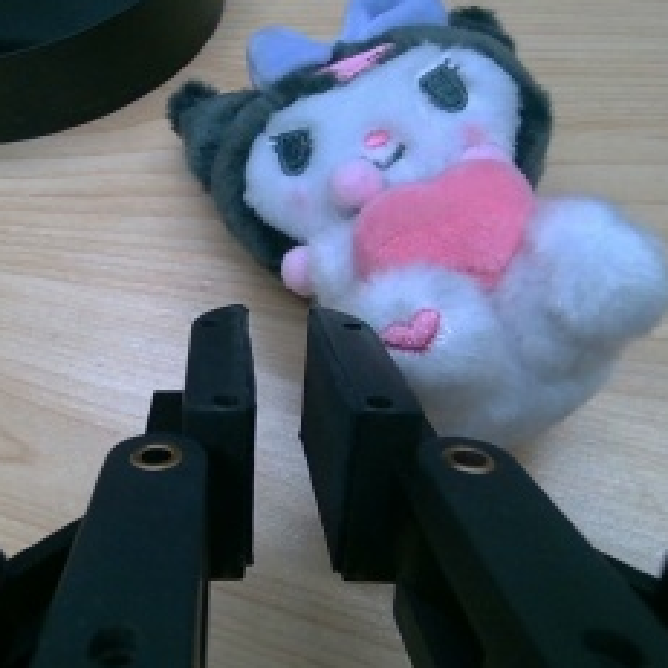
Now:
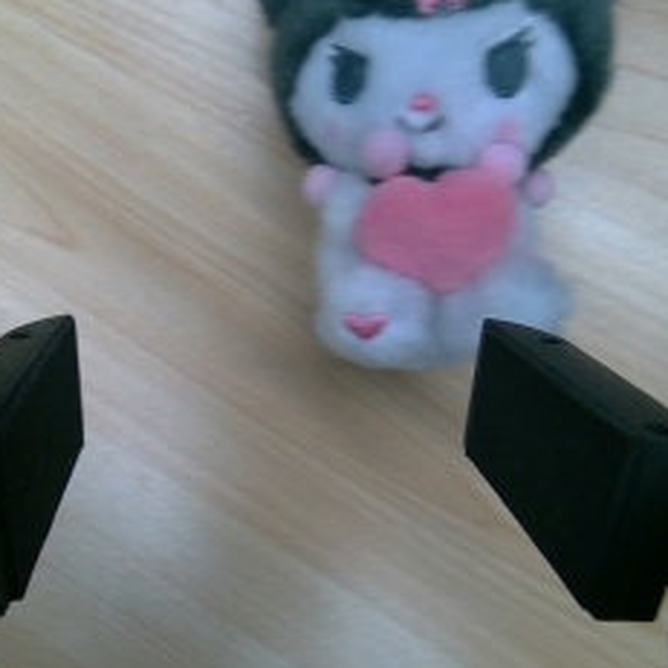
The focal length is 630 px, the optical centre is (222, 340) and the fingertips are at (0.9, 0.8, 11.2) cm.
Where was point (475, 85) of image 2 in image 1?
[421, 104]
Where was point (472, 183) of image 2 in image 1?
[466, 161]
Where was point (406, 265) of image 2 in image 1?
[432, 251]
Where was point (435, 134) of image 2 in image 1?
[402, 161]
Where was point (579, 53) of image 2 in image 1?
[506, 68]
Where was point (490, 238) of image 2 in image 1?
[514, 198]
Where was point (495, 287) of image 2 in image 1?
[552, 232]
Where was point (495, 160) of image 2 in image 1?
[477, 155]
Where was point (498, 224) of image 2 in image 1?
[515, 185]
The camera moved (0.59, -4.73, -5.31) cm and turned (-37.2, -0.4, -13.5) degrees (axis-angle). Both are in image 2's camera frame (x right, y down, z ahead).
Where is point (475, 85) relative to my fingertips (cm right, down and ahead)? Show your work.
In image 1: (421, 104)
Lens distortion: small
With the camera's turn undone = (421, 104) rotated by (37.2, 0.4, 13.5) degrees = (718, -527)
Parallax in y = -527 - 85 = -612 px
Pixels from centre = -527 - 340 = -867 px
Depth = (focal length * move down - pixels from centre * move ahead) / parallax = (630 * (-4.73) - (-867) * (-5.31)) / (-612) = (-2979.9 - 4603.77) / (-612) = -7583.67 / (-612) = 12.4 cm
Right of the camera = (x - centre x) * depth / focal length = (475 - 222) * 12.4 / 630 = 5.0 cm
Down from the camera = (y - centre y) * depth / focal length = (85 - 340) * 12.4 / 630 = -5.0 cm
From the fingertips = (right, down, depth) - fingertips = (5.0, -5.0, 12.4) - (0.9, 0.8, 11.2) = (4.1, -5.8, 1.2) cm
Between the fingers? no
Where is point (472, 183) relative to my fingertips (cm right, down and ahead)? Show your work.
In image 1: (466, 161)
Lens distortion: small
With the camera's turn undone = (466, 161) rotated by (37.2, 0.4, 13.5) degrees = (722, -366)
Parallax in y = -366 - 183 = -549 px
Pixels from centre = -366 - 340 = -706 px
Depth = (focal length * move down - pixels from centre * move ahead) / parallax = (630 * (-4.73) - (-706) * (-5.31)) / (-549) = (-2979.9 - 3748.86) / (-549) = -6728.76 / (-549) = 12.3 cm
Right of the camera = (x - centre x) * depth / focal length = (472 - 222) * 12.3 / 630 = 4.9 cm
Down from the camera = (y - centre y) * depth / focal length = (183 - 340) * 12.3 / 630 = -3.1 cm
From the fingertips = (right, down, depth) - fingertips = (4.9, -3.1, 12.3) - (0.9, 0.8, 11.2) = (4.0, -3.9, 1.1) cm
Between the fingers? no
